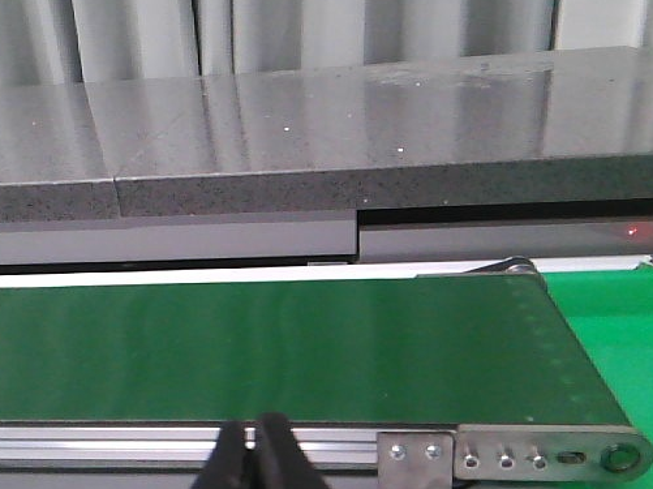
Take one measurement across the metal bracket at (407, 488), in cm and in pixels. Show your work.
Physical size ≈ 3.2 cm
Endpoints: (379, 488), (451, 488)
Size in the image = 451 - 379 = 72 px
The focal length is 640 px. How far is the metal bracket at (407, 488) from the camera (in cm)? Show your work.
Depth = focal length · physical size / size in the image = 640 · 3.2 / 72 = 28.4 cm
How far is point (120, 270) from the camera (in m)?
0.65
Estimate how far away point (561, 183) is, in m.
0.54
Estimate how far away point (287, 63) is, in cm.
116.2
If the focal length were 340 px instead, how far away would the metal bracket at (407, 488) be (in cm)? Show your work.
Depth = focal length · physical size / size in the image = 340 · 3.2 / 72 = 15.1 cm
